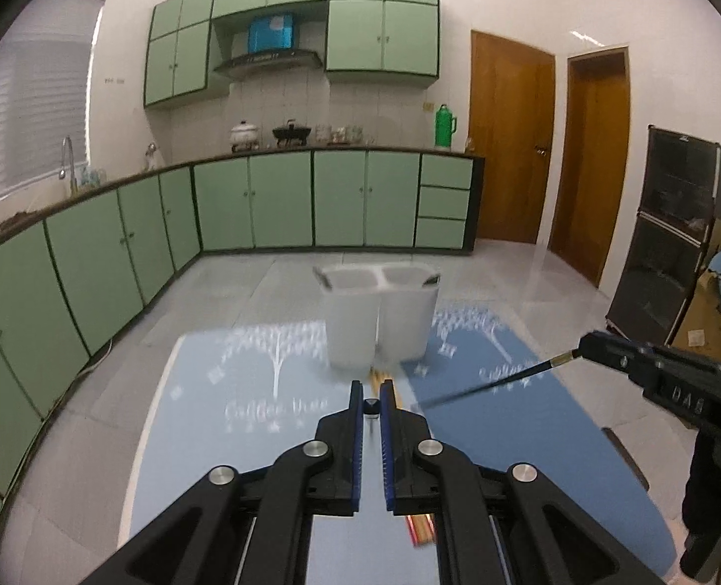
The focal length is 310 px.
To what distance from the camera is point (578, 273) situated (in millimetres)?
2136

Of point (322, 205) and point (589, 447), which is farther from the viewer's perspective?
point (322, 205)

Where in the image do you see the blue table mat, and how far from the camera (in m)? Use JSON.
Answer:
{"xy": [251, 370], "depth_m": 0.400}

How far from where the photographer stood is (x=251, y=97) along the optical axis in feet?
6.948

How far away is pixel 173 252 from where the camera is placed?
1778 millimetres

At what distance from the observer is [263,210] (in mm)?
2089

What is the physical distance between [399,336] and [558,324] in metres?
1.470

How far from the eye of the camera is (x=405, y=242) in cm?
221.2

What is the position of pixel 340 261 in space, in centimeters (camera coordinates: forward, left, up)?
(209.1, 13.5, 21.2)

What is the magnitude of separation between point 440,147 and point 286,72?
1.454m

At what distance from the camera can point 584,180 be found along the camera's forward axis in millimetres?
2096

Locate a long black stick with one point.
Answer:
[503,381]

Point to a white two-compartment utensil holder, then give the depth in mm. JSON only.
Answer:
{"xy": [379, 314], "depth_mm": 384}

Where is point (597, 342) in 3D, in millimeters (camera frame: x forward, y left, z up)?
(150, -151, -30)

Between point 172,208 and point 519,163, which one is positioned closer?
point 172,208

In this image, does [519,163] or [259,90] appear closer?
[259,90]

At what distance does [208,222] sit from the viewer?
2116 millimetres

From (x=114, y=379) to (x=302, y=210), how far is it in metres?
1.616

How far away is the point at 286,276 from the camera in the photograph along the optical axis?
74.07 inches

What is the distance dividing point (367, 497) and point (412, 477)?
0.237 m
